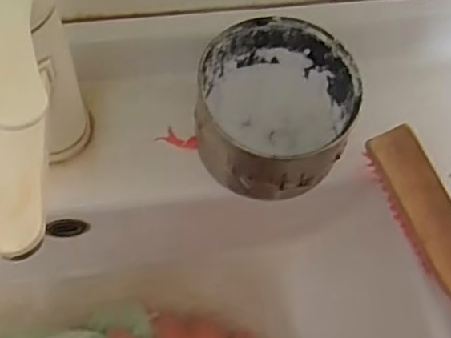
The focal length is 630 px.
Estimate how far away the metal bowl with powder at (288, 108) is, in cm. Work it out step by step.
Opposite edges: (278, 16), (278, 199)
Actual span ≈ 12.3 cm
Span in the image = 199 − 16 = 183 px
Depth = focal length × actual span / span in the image = 630 × 12.3 / 183 = 42.3 cm
